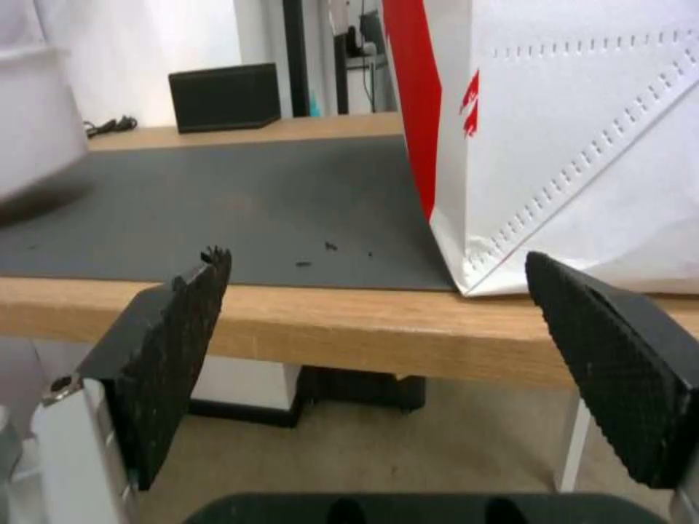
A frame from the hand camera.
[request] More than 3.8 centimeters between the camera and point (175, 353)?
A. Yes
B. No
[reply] A
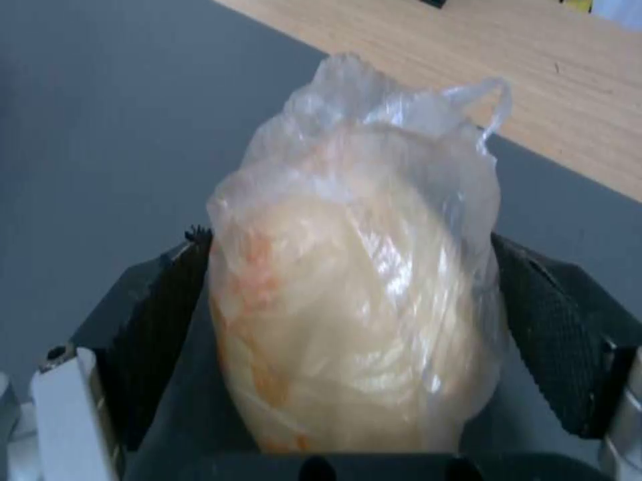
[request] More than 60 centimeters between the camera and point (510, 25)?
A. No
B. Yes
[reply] A
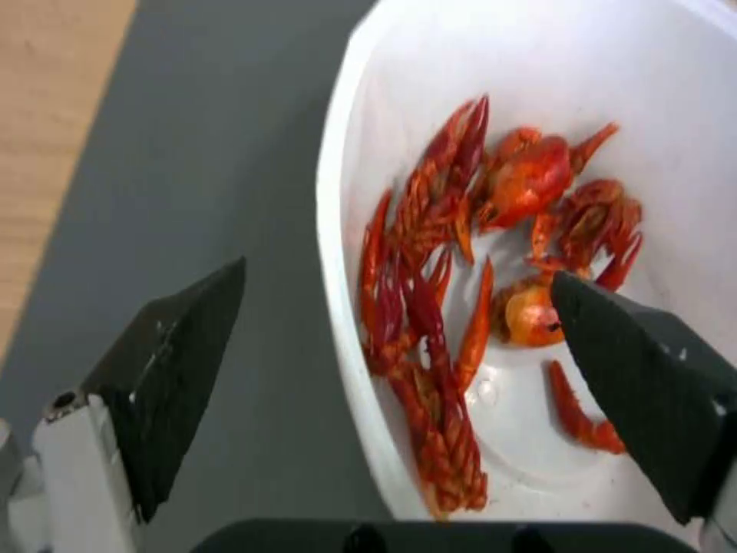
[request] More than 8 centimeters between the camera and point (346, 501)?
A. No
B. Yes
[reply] B
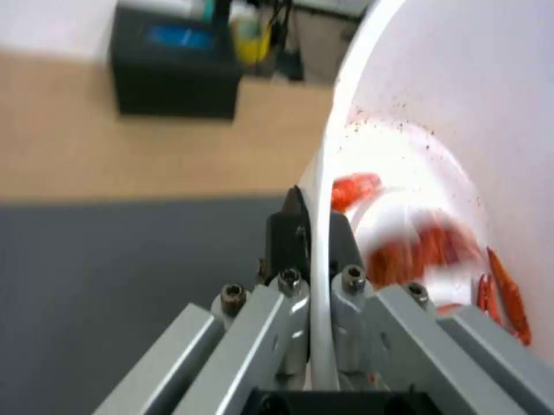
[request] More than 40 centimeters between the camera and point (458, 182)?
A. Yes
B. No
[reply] B
